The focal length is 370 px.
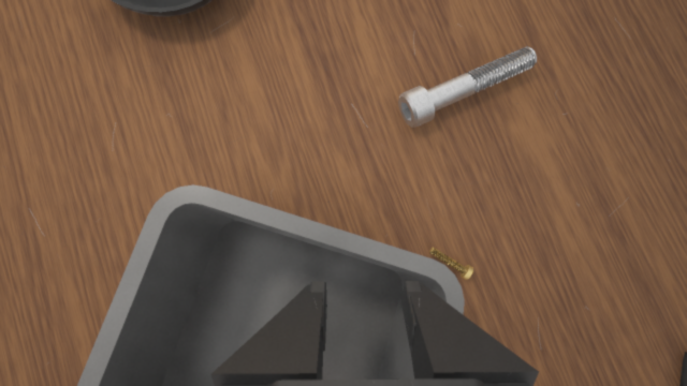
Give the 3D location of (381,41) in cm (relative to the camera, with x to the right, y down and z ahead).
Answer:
(2.8, -11.2, 27.1)

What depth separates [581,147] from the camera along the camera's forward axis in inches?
10.54

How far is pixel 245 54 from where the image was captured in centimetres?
26.3

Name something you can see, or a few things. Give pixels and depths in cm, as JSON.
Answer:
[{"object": "bolt", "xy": [462, 86], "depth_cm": 24.8}, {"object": "bin", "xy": [242, 282], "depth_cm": 23.3}]

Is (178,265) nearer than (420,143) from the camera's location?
Yes

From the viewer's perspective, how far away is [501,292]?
0.246 m

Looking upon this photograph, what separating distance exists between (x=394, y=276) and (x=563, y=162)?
14.8 centimetres

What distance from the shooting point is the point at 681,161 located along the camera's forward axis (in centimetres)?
27.1

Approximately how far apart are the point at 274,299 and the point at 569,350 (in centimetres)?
19.7

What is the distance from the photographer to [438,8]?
27.9 centimetres

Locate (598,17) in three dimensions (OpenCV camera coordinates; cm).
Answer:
(19.9, -13.7, 28.7)

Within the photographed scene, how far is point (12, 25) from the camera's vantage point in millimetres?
255

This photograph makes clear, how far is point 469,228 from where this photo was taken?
252mm

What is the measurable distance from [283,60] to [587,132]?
0.228m

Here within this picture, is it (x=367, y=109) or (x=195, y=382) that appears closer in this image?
(x=195, y=382)

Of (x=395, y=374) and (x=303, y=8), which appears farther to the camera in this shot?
(x=303, y=8)

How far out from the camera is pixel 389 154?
25.7cm

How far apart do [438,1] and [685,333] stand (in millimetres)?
292
